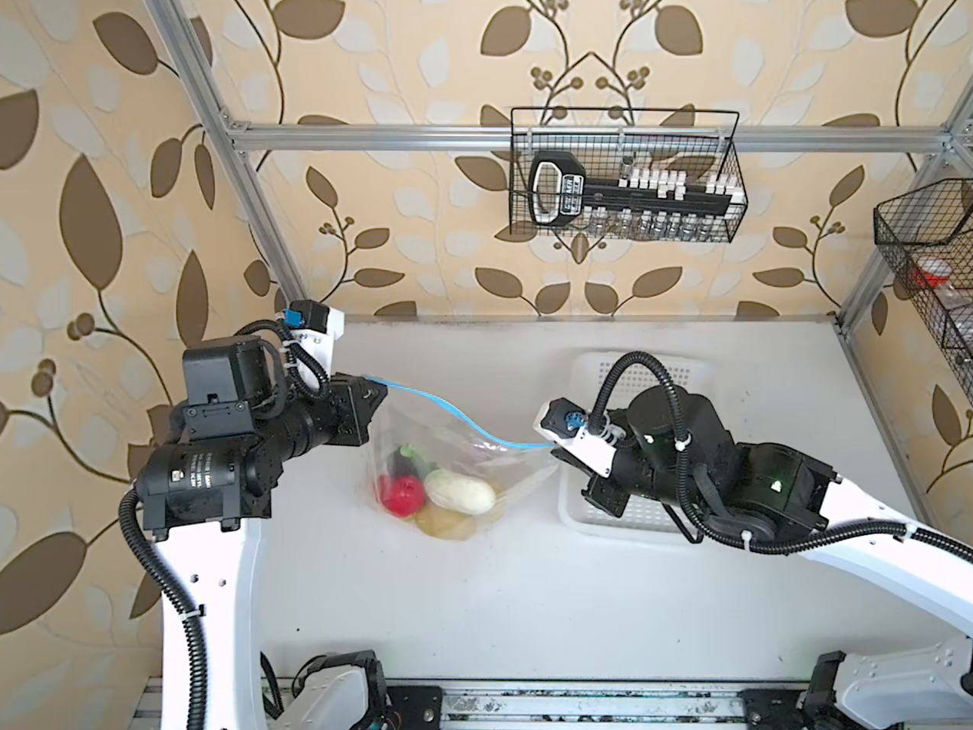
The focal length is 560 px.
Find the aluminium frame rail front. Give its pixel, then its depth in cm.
(483, 712), 76.2 cm
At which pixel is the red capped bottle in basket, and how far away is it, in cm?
(933, 272), 82.1 cm
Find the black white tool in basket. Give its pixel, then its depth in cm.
(559, 195), 85.7 cm
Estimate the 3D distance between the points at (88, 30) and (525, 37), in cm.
55.2
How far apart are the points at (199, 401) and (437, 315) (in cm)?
82.5
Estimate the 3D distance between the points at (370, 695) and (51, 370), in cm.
51.3
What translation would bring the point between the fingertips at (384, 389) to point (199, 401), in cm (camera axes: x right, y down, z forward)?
-8.9, 0.5, -20.8
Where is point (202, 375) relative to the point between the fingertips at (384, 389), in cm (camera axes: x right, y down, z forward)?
-8.4, -1.6, -21.1
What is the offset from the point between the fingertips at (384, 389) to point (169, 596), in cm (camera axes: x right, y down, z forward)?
-6.3, 13.1, -28.3
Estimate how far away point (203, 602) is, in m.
0.384
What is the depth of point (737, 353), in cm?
124.2
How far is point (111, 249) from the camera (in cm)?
72.7
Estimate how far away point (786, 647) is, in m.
0.828
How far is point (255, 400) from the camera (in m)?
0.478
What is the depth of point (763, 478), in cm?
47.1
